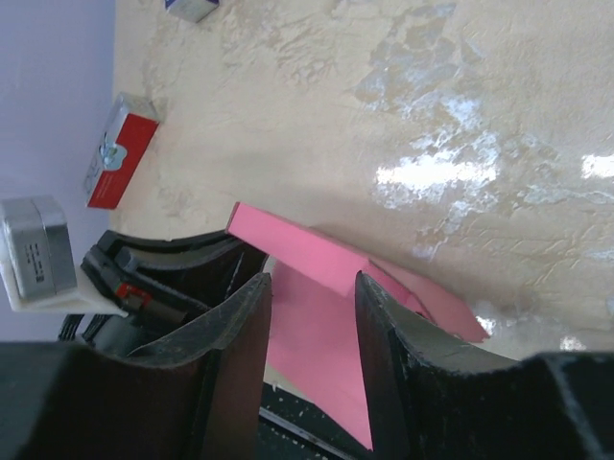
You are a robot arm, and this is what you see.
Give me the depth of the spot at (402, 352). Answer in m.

0.073 m

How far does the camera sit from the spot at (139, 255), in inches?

8.6 in

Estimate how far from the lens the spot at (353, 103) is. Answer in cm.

30.4 cm

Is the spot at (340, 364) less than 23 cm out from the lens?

no

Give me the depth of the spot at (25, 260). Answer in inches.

6.6 in

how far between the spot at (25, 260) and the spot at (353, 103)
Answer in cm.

24.2 cm

